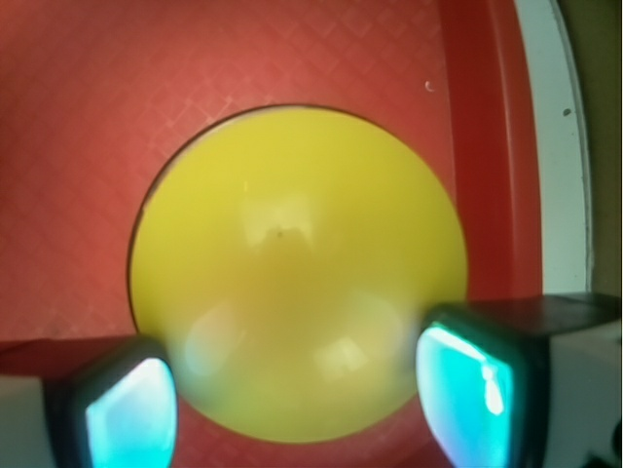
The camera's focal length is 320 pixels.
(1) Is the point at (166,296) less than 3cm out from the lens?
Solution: No
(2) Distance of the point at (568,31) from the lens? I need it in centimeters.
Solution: 11cm
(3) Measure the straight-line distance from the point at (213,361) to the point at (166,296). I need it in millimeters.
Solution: 16mm
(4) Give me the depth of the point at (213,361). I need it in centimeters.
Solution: 7cm
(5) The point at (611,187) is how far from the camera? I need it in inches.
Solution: 4in
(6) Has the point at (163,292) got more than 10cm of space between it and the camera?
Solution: No
